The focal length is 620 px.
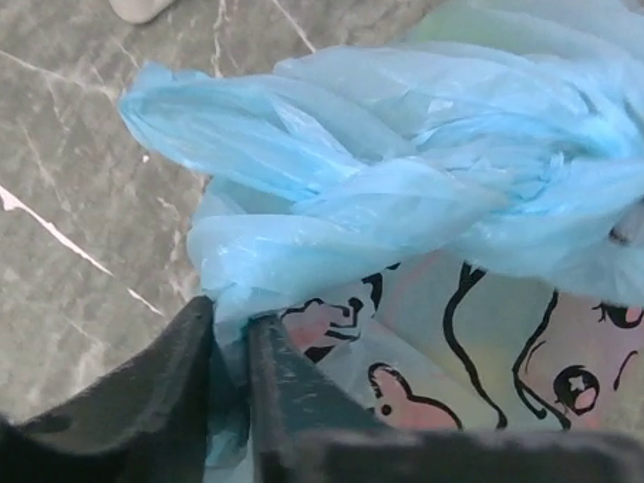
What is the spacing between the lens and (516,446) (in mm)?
35

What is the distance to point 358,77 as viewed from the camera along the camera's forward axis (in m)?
0.187

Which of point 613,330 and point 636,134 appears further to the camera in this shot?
point 613,330

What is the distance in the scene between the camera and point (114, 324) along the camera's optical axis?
0.345 meters

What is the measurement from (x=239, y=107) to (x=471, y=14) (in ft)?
0.297

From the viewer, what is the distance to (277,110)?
15.9 cm

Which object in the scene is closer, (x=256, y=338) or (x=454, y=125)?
(x=256, y=338)

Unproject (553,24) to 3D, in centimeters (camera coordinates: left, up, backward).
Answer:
(-7.0, 6.6, -19.3)

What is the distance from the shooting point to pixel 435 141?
0.168 metres

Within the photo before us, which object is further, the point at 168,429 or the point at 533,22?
the point at 533,22

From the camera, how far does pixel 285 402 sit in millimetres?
84

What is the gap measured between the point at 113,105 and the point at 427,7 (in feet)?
0.679

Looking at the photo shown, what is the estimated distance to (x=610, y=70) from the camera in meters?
0.180

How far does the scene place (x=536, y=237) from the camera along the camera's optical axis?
0.158m

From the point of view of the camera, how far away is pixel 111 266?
1.161ft

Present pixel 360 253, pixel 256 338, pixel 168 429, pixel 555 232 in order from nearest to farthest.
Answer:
pixel 168 429, pixel 256 338, pixel 360 253, pixel 555 232

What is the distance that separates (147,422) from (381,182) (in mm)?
80

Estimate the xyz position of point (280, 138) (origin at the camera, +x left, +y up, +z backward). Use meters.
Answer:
(0.011, 0.026, -0.154)

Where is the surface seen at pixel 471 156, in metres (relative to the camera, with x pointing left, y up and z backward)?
(-0.037, 0.021, -0.157)

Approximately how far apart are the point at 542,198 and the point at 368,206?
0.053m

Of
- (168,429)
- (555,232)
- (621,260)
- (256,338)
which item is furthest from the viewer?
(621,260)

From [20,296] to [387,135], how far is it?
28.0 centimetres

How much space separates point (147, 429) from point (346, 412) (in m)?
0.026
